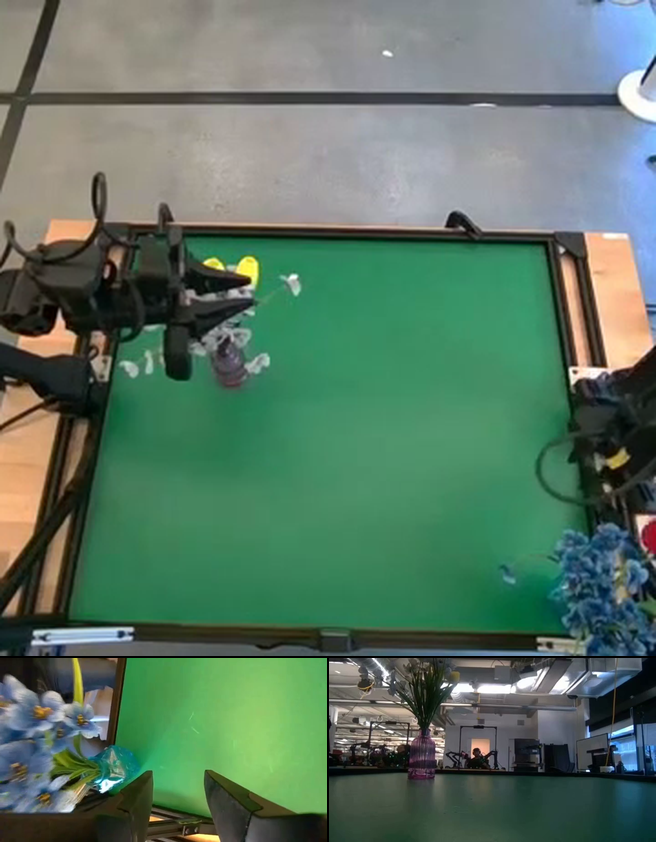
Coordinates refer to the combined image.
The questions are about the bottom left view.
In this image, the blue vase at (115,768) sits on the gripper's left.
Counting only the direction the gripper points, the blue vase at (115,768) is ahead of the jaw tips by 5.8 in.
